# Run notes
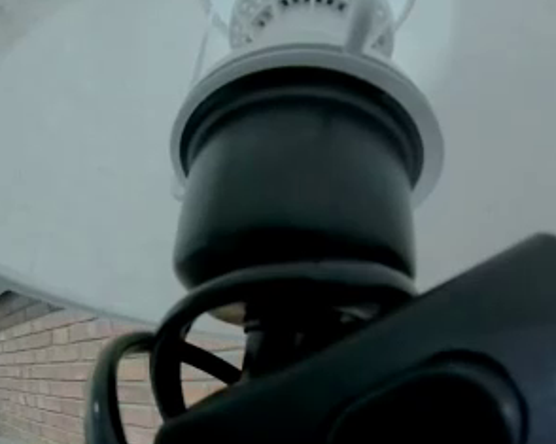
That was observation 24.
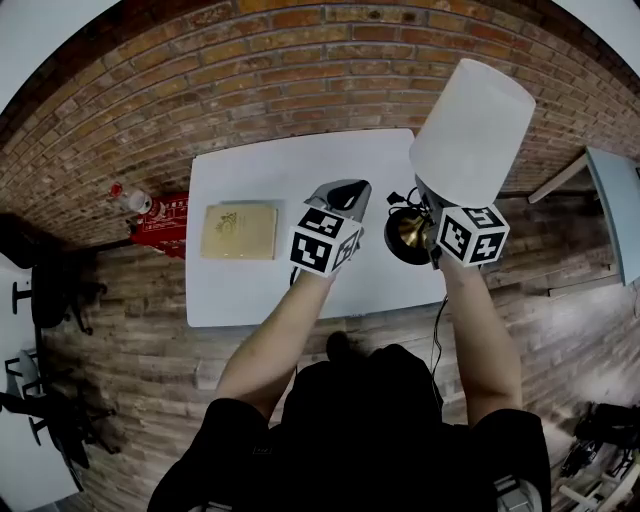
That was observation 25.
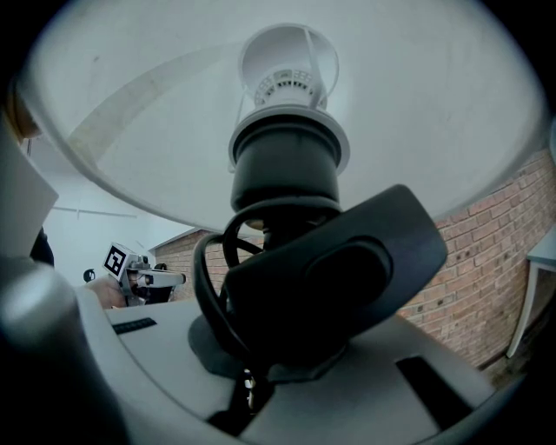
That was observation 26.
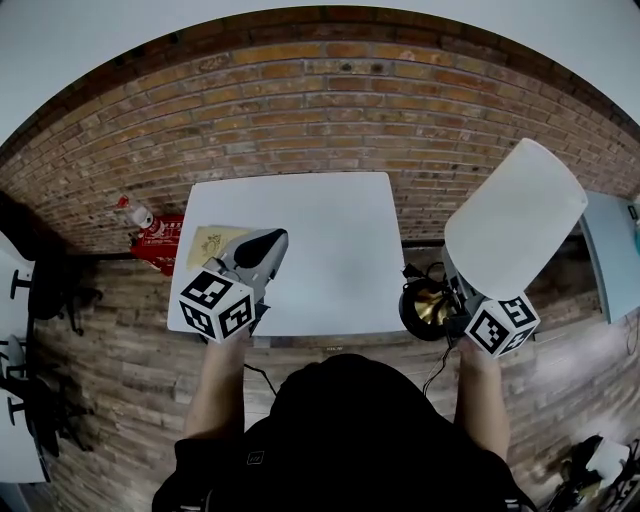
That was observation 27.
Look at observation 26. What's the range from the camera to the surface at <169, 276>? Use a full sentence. Seen from the camera, the surface at <169, 276> lies at a depth of 8.8 inches.
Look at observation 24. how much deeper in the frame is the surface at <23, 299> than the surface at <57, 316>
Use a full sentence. The additional distance from the camera to the surface at <23, 299>, beyond the surface at <57, 316>, is 5.2 inches.
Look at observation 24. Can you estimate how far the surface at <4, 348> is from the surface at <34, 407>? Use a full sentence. The distance from the surface at <34, 407> to the surface at <4, 348> is 15.5 inches.
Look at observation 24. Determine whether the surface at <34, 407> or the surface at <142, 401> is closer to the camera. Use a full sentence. Of the surface at <142, 401> and the surface at <34, 407>, the one nearer the lens is the surface at <142, 401>.
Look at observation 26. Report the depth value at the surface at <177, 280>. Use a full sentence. Relative to the camera, the surface at <177, 280> sits at a depth of 9.2 inches.
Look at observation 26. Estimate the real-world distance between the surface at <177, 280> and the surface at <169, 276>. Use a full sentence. Measured in 3D, the distance from the surface at <177, 280> to the surface at <169, 276> is 0.8 inches.
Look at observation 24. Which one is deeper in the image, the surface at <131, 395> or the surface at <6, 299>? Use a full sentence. Between the surface at <131, 395> and the surface at <6, 299>, the one that lies farther from the camera is the surface at <6, 299>.
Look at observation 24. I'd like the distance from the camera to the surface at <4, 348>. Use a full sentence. Seen from the camera, the surface at <4, 348> lies at a depth of 36.2 inches.
